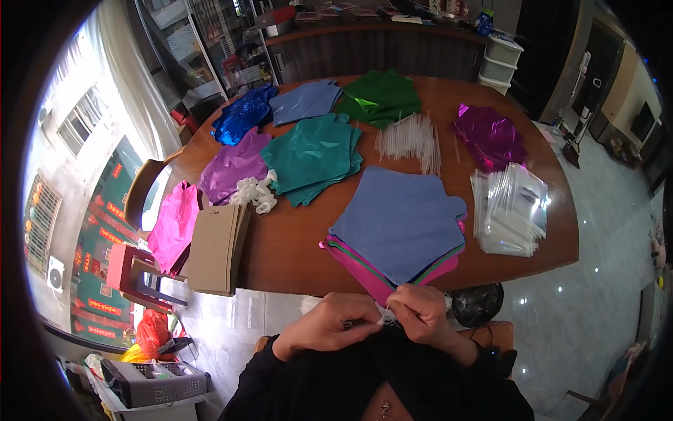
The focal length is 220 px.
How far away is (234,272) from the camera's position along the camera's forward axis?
0.35m

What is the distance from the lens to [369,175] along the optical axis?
0.44 m

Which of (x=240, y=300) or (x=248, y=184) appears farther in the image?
(x=240, y=300)

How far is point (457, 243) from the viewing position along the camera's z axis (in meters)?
0.37

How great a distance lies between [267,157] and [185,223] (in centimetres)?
28.1

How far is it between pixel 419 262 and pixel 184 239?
531 millimetres

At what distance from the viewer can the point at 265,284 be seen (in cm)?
36.1

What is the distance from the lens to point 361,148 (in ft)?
1.62

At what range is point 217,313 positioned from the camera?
1.06 metres

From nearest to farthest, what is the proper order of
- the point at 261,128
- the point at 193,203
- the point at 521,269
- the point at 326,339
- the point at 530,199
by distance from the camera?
1. the point at 326,339
2. the point at 521,269
3. the point at 530,199
4. the point at 193,203
5. the point at 261,128

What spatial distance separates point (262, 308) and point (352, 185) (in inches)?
39.90

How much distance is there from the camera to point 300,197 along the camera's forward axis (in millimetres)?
436

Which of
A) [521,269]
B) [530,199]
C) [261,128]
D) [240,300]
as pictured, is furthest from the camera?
[240,300]

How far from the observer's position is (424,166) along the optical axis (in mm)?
454

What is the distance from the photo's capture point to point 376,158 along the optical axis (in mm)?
475

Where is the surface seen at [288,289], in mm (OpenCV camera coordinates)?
(-114, 135, 354)

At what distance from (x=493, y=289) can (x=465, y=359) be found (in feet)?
2.24

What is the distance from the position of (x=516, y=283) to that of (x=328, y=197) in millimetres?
1291

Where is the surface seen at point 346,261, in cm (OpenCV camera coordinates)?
(-1.2, 8.1, 36.7)

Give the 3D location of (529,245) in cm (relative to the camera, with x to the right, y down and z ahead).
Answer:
(38.7, 7.0, 34.9)

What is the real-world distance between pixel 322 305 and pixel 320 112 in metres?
0.52

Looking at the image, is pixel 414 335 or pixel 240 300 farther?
pixel 240 300
